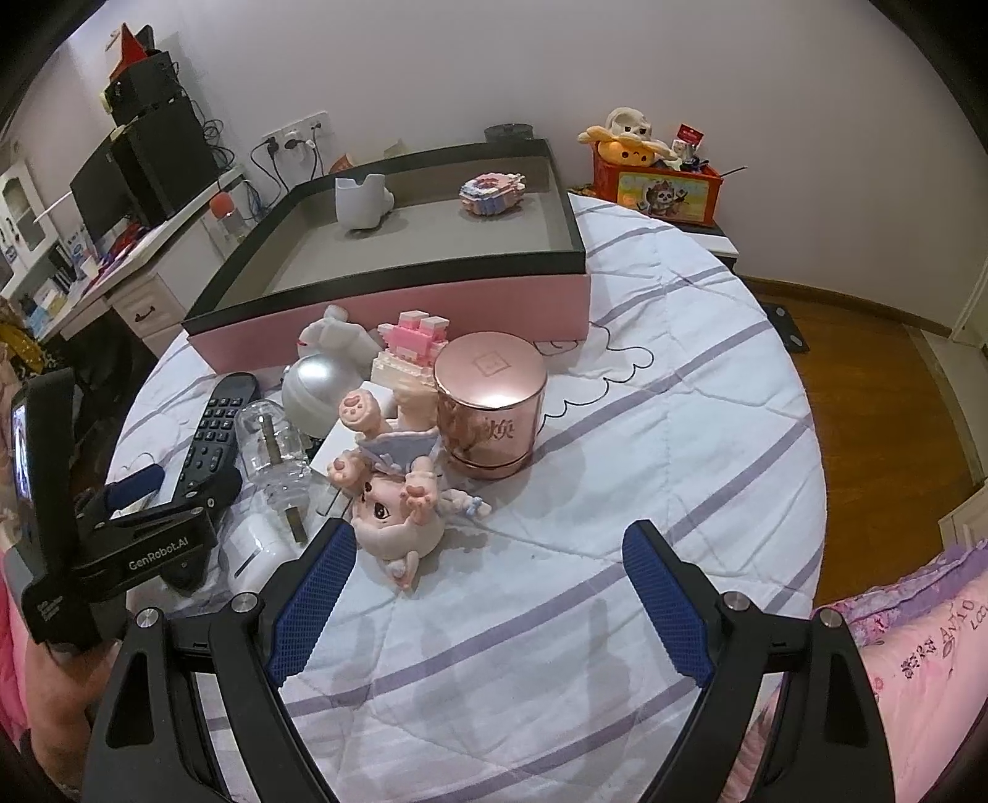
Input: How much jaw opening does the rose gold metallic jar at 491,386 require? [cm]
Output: 4.0 centimeters.
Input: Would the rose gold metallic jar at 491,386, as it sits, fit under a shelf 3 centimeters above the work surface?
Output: No.
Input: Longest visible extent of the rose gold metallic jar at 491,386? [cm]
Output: 6.5 centimeters.
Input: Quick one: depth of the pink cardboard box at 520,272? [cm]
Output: 18.0 centimeters.
